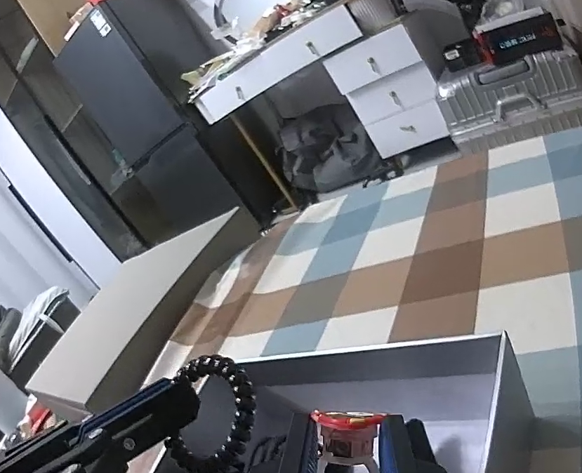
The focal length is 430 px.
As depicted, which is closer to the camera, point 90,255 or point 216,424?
point 216,424

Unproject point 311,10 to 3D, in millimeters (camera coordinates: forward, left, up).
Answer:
(1506, -49, 878)

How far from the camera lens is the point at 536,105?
3.532ft

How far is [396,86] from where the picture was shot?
150.1 cm

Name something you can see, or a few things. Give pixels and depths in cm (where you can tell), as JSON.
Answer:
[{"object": "bracelet", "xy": [241, 417]}, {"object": "box", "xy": [505, 410], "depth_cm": 13.2}]

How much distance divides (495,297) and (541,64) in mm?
1075

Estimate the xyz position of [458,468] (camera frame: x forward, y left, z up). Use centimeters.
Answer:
(17.3, -7.9, -10.9)

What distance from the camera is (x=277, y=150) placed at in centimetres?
210.3

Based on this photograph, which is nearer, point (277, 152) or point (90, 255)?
point (277, 152)

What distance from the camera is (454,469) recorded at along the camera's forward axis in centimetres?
17.4

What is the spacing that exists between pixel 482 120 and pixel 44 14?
225.8cm

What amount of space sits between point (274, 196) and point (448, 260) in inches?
74.22

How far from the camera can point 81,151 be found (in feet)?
7.96

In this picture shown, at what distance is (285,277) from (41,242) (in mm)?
3245

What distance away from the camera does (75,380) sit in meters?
0.49

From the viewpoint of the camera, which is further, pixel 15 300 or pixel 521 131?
pixel 15 300

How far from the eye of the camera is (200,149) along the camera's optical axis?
6.447ft

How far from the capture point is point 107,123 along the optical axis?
2.05 m
